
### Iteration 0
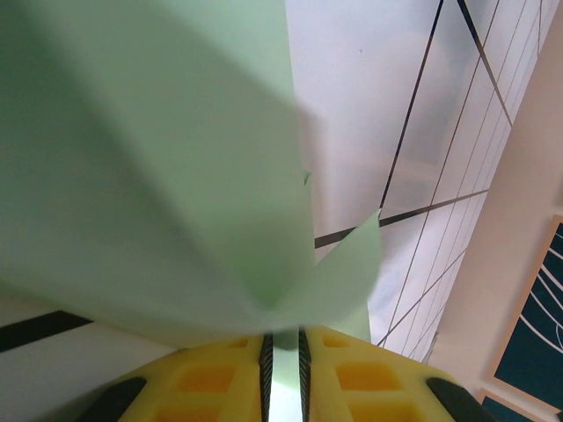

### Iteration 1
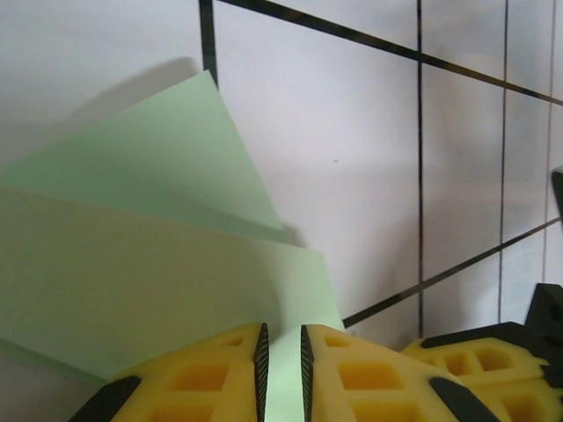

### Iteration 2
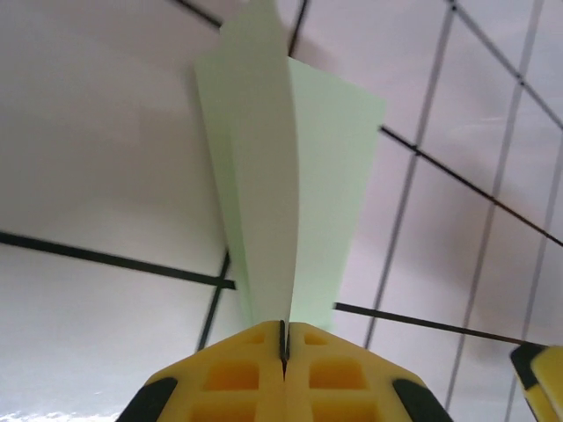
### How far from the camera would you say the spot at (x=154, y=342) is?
13.5 centimeters

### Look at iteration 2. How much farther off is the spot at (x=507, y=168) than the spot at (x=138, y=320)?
13.9 centimeters

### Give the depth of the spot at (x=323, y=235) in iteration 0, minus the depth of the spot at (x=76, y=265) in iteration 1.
4.7 centimeters

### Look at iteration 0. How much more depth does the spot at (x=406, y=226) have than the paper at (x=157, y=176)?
14.3 centimeters

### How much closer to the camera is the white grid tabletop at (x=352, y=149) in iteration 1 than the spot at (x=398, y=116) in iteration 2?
7.9 centimeters

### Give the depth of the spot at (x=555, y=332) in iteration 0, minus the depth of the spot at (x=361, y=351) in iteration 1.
50.4 centimeters

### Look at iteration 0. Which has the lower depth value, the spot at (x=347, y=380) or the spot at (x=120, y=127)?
the spot at (x=120, y=127)

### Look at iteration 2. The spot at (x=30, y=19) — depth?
10.8 centimeters

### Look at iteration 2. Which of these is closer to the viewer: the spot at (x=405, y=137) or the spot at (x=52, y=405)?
the spot at (x=52, y=405)

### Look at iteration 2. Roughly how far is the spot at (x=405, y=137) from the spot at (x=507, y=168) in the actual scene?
12.3 centimeters

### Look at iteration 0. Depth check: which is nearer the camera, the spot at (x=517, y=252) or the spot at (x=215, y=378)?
the spot at (x=215, y=378)

